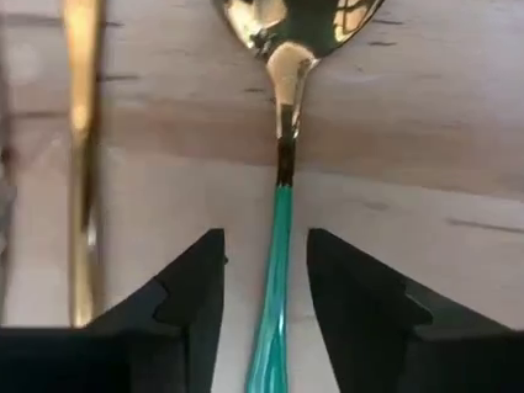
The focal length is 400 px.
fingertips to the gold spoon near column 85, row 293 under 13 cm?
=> yes
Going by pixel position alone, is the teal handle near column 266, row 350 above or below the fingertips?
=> below
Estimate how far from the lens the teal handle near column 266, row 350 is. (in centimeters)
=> 12.4
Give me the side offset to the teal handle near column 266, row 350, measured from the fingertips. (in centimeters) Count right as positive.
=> +0.2
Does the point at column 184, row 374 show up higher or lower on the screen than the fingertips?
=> lower
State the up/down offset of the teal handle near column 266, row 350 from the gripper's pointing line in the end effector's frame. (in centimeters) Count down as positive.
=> +3.9
